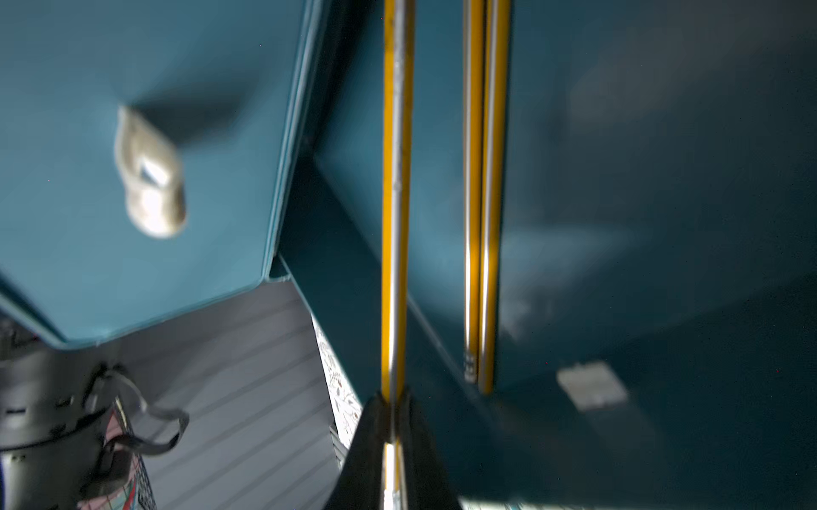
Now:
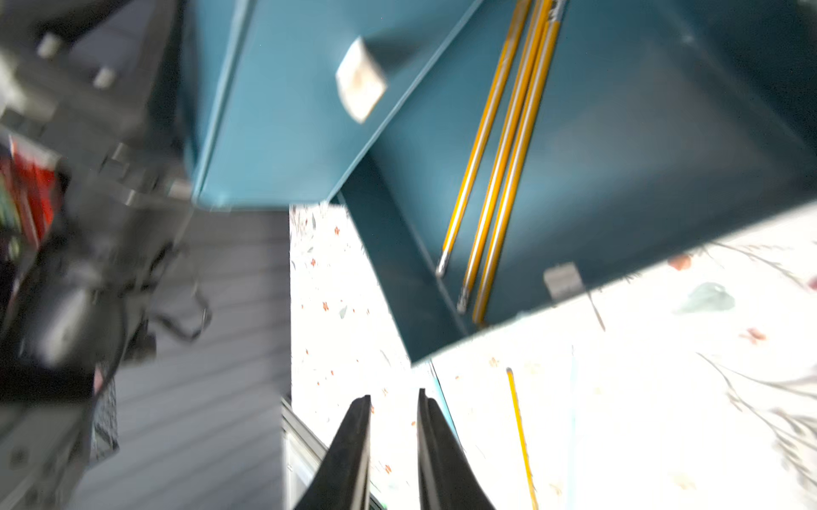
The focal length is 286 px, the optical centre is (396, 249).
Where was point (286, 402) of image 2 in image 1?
[333, 430]
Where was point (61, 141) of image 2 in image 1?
out of view
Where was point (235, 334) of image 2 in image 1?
[269, 375]
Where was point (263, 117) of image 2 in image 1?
[61, 253]
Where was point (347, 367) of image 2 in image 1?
hidden
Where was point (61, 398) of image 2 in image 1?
out of view
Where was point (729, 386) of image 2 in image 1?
out of view
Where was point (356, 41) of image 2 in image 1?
[121, 112]
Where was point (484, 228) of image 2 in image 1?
[474, 276]
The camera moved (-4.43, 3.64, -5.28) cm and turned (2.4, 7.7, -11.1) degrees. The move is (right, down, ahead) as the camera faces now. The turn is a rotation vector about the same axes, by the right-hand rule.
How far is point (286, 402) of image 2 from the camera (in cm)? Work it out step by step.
Same point in image 1: (333, 430)
Lens distortion: small, but non-square pixels can throw off triangulation
Depth by eye ≈ 62.7 cm
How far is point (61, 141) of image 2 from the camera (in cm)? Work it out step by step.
Same point in image 1: out of view, so can't triangulate
Depth by eye ≈ 13.1 cm
